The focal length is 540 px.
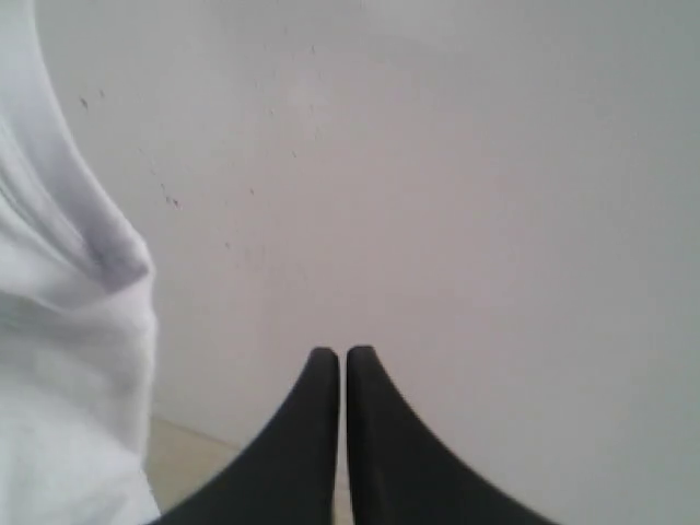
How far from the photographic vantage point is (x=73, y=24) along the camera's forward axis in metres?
0.526

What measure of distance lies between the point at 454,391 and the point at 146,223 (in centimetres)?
36.4

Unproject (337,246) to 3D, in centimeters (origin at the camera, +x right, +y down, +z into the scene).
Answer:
(-1.1, 0.6, 51.3)

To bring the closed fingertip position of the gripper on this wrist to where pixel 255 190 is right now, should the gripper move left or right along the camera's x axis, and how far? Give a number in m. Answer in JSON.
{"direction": "left", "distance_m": 0.092}

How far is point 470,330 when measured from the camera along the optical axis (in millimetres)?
495

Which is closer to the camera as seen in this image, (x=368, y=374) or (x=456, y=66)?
(x=368, y=374)

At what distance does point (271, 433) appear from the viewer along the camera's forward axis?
0.082 m

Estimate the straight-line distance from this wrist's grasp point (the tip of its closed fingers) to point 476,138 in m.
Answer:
0.351

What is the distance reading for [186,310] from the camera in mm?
606

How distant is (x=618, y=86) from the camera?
0.391 meters

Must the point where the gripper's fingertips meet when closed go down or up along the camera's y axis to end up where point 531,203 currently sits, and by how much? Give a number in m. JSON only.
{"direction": "up", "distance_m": 0.063}

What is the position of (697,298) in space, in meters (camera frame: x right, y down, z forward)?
(0.272, 0.045, 0.425)

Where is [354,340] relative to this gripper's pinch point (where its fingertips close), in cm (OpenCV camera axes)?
(0.5, 6.8, 42.3)

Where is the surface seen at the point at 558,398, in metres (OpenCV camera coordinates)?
(0.189, 0.143, 0.490)

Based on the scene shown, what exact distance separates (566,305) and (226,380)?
0.378 m

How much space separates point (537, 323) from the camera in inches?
18.60

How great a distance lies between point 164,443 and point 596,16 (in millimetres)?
647

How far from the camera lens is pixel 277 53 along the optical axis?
46.7 cm

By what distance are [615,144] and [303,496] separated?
0.408m

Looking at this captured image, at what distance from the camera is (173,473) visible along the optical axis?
636 mm

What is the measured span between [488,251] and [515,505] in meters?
0.415

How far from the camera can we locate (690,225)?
40.9 cm

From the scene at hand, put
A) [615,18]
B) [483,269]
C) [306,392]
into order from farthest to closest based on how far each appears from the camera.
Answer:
[483,269]
[615,18]
[306,392]

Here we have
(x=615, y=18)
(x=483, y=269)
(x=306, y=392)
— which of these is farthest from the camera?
(x=483, y=269)

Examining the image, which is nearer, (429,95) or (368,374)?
(368,374)

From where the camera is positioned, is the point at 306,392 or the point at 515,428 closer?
the point at 306,392

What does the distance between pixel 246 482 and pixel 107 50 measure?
552 millimetres
